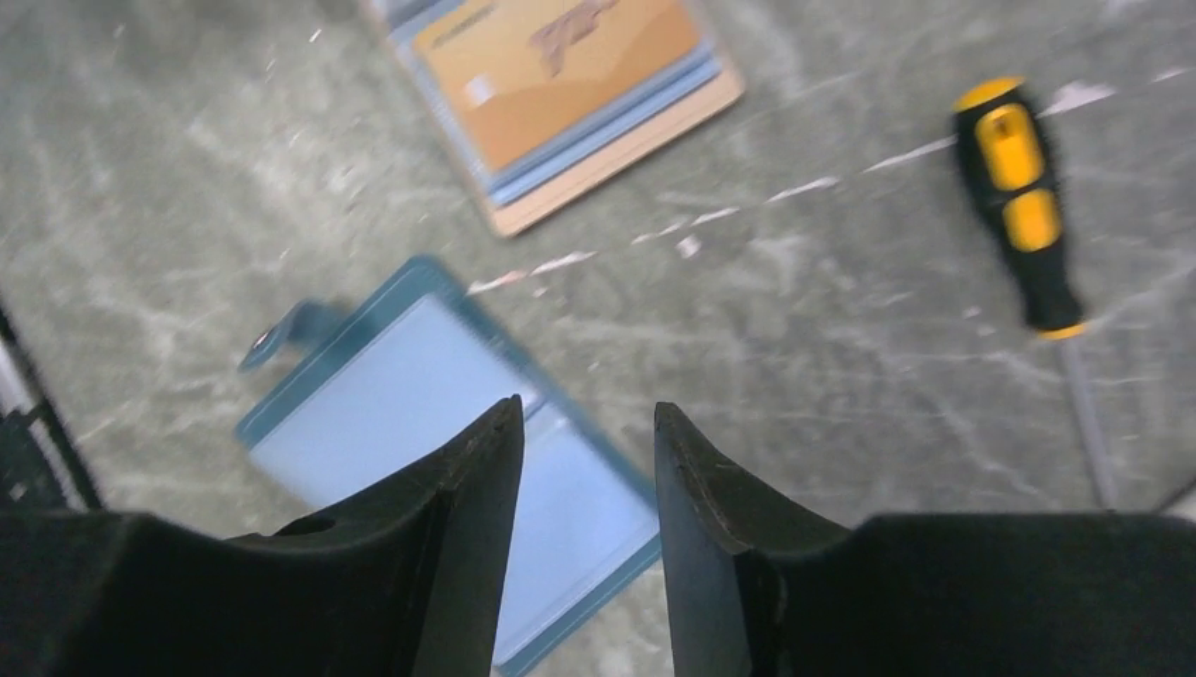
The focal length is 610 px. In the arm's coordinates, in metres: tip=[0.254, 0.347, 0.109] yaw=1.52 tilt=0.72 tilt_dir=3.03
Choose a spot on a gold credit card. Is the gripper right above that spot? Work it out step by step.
Gold credit card: at (533, 59)
Where the gripper would land: (583, 346)
Error right in the image ~ -0.017 m
Error up in the image ~ 0.104 m
Image right, in the arm's axes = (cos(yaw), sin(yaw)) = (cos(1.52), sin(1.52)) = (0.051, 0.999)
Image up, in the arm's axes = (-sin(yaw), cos(yaw)) = (-0.999, 0.051)
Move = error right * image right + error up * image up = -0.017 * (0.051, 0.999) + 0.104 * (-0.999, 0.051) = (-0.105, -0.012) m
New position = tip + move = (0.254, 0.347) + (-0.105, -0.012) = (0.149, 0.335) m
Distance to move = sqrt((-0.105)**2 + (-0.012)**2) = 0.106 m
Lined up (within 0.02 m)? 0.106 >= 0.02, so no
